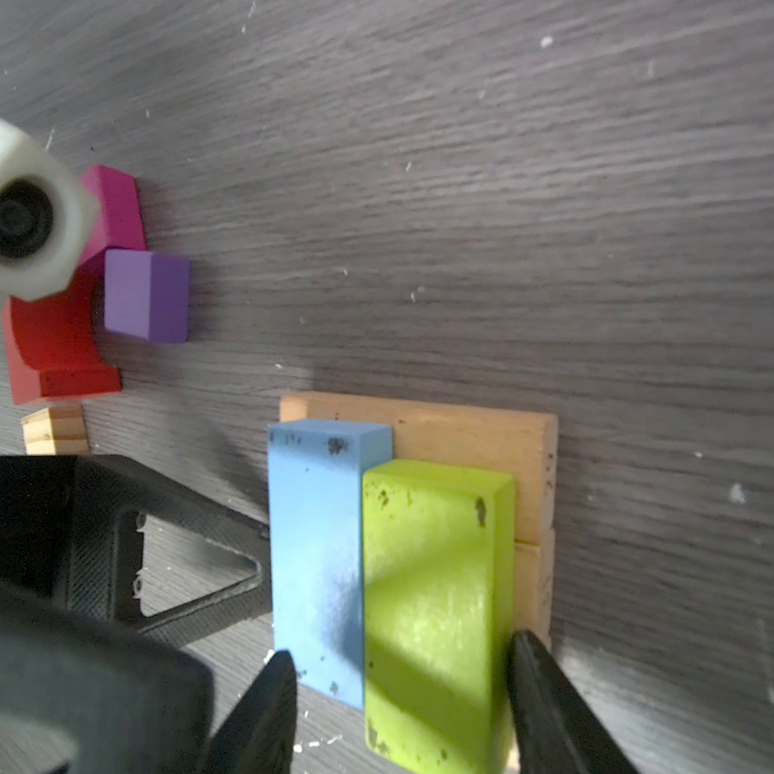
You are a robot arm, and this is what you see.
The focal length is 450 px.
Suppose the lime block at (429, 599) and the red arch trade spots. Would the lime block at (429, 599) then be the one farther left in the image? yes
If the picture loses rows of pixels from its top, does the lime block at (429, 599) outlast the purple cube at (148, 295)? yes
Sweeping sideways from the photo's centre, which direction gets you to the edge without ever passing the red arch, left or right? right
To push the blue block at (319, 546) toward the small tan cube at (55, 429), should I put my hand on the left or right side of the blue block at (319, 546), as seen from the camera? right
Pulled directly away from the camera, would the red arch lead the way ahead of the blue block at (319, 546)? yes
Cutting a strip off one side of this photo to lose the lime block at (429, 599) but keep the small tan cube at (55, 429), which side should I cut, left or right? right
